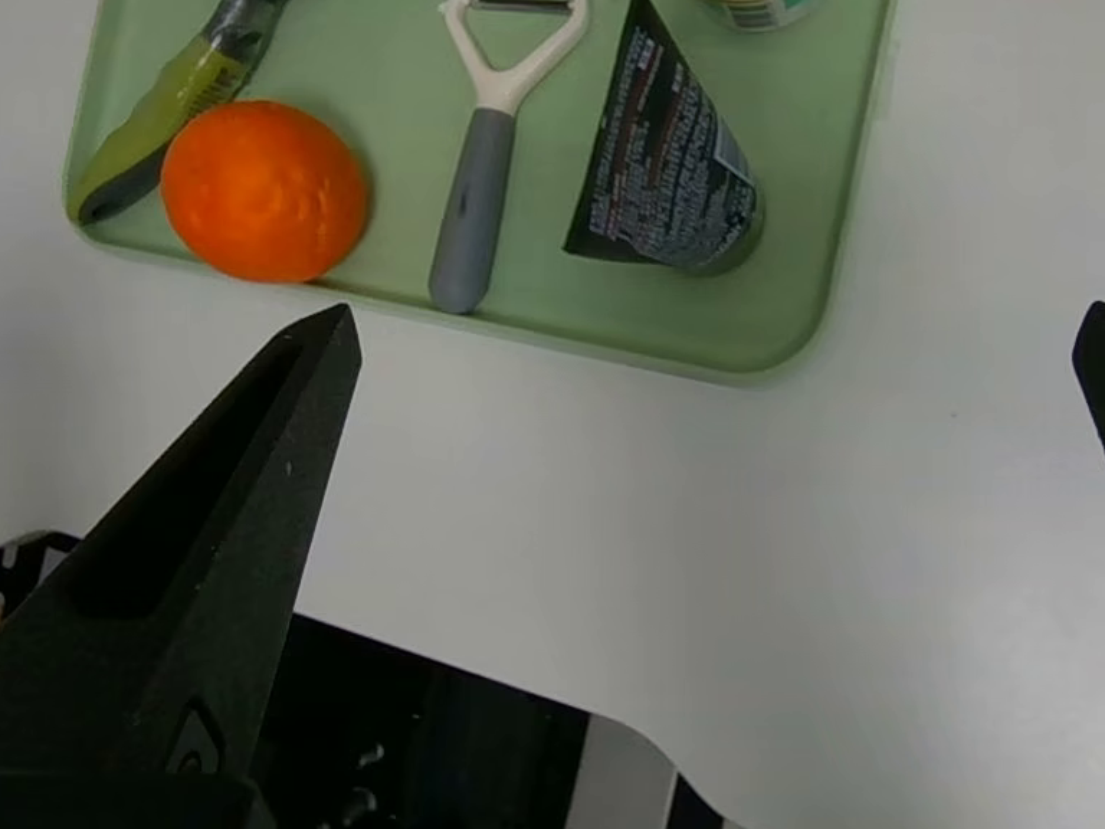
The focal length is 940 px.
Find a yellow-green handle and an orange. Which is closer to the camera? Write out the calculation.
Yellow-green handle: at (200, 78), depth ≈ 41.5 cm
Orange: at (264, 193), depth ≈ 35.4 cm
Depths: 35.4 < 41.5
Answer: orange
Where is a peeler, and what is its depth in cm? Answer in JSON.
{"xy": [501, 85], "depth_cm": 39.5}
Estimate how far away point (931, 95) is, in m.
0.359
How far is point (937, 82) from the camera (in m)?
0.359
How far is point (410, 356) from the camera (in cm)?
40.6
